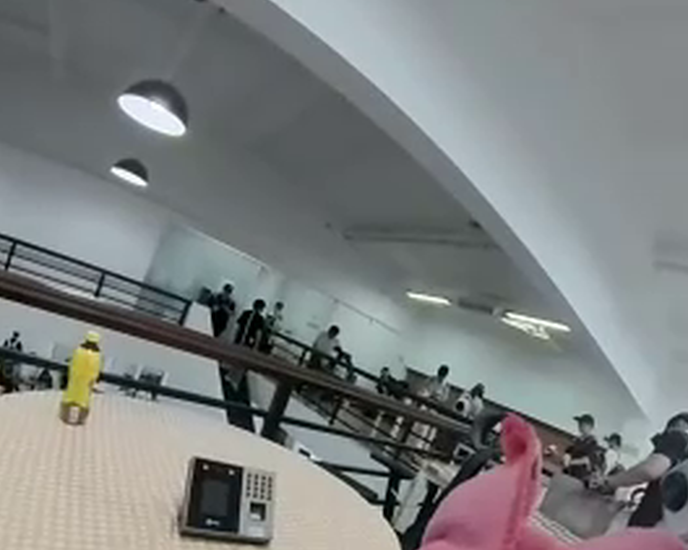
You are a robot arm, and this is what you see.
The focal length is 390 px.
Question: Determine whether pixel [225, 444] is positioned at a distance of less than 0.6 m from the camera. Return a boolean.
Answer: false

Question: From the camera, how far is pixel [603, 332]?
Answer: roughly 3.70 m

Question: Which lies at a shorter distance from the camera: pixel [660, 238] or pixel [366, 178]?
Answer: pixel [660, 238]

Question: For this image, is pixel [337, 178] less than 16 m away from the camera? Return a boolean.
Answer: true

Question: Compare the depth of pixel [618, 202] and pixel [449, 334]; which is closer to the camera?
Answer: pixel [618, 202]

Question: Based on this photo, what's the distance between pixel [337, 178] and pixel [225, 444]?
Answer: roughly 6.23 m

